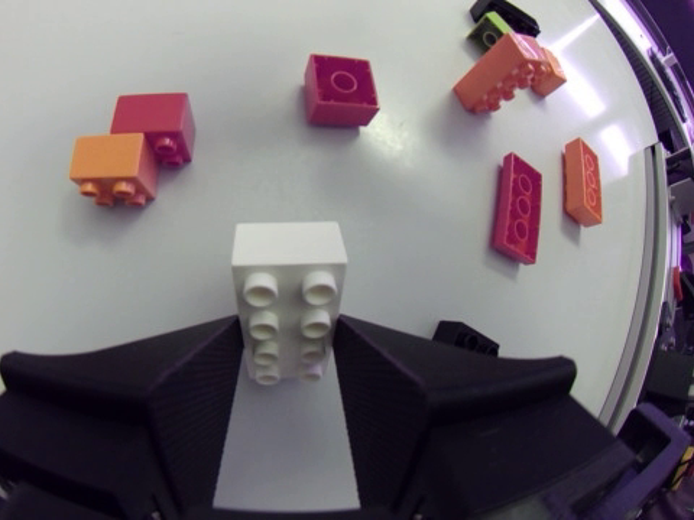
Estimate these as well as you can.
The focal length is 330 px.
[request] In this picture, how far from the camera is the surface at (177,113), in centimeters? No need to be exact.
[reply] 11 centimetres.
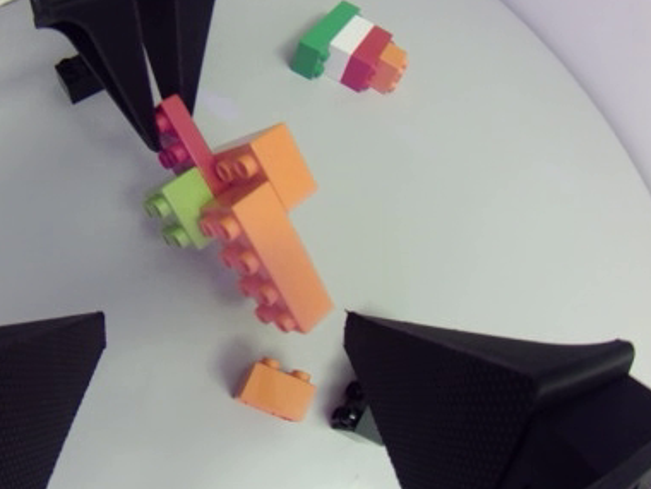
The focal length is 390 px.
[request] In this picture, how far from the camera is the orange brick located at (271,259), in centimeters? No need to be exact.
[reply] 14 centimetres.
